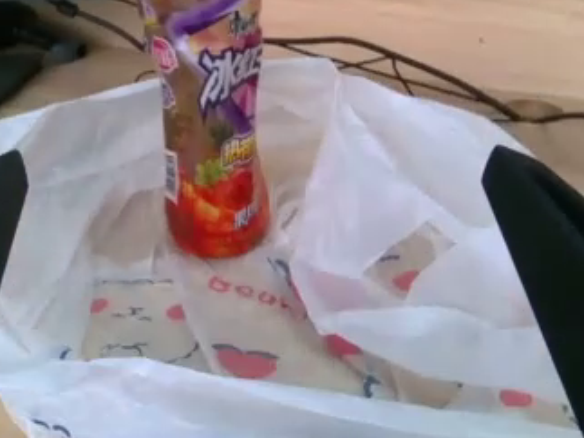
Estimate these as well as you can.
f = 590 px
how far apart pixel (134,254) and pixel (447,433)
Options: 11.6 centimeters | 21.6 centimeters
21.6 centimeters

What's the camera depth reading for pixel (311,431)?
Options: 43.6 centimeters | 22.3 centimeters
22.3 centimeters

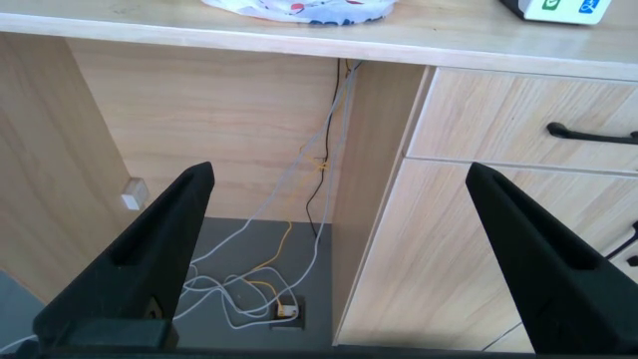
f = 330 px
how far apart pixel (327,343) and pixel (453,43)
Options: 63.8 centimeters | 157.9 centimeters | 248.3 centimeters | 100.4 centimeters
100.4 centimeters

What's the camera depth reading for pixel (295,77)?
Options: 92.3 centimeters | 172.4 centimeters
92.3 centimeters

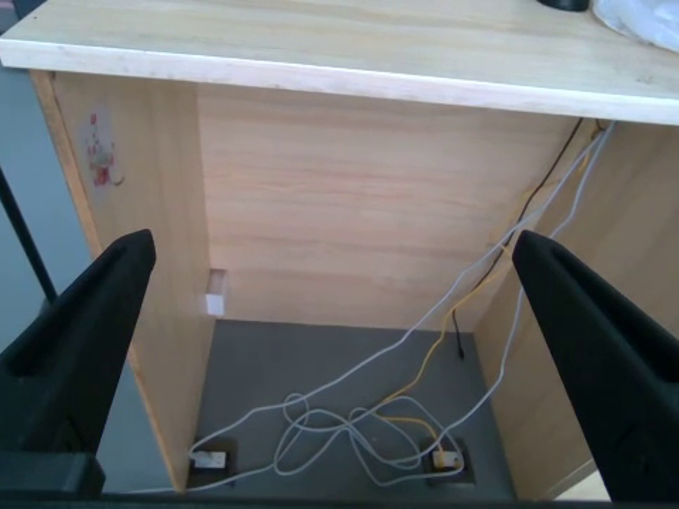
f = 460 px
how far apart pixel (436,416) and pixel (251,78)
Options: 32.3 centimeters | 199.8 centimeters | 108.9 centimeters | 59.4 centimeters
108.9 centimeters

What's the camera depth reading for pixel (251,78)?
Options: 22.8 centimeters | 15.4 centimeters | 33.7 centimeters
33.7 centimeters

